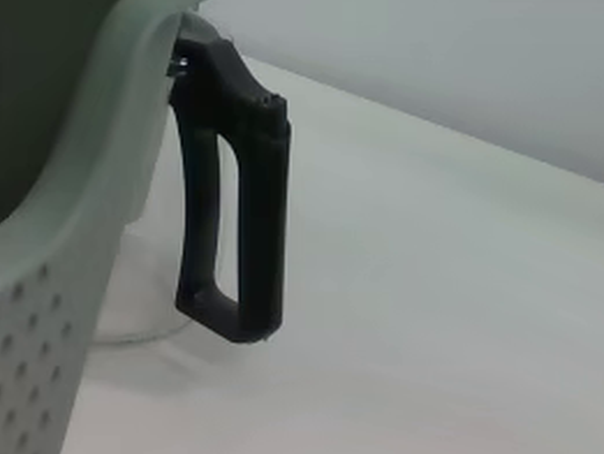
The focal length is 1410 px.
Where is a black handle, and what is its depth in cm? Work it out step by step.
Position in the image: (221, 100)
Edges: (231, 45), (231, 341)
Apparent size = 341 - 45 = 296 px
True size ≈ 10.7 cm
Depth = focal length * true size / apparent size = 1410 * 10.7 / 296 = 51.0 cm
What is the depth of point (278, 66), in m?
0.936
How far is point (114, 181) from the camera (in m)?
0.267
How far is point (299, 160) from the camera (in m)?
0.772
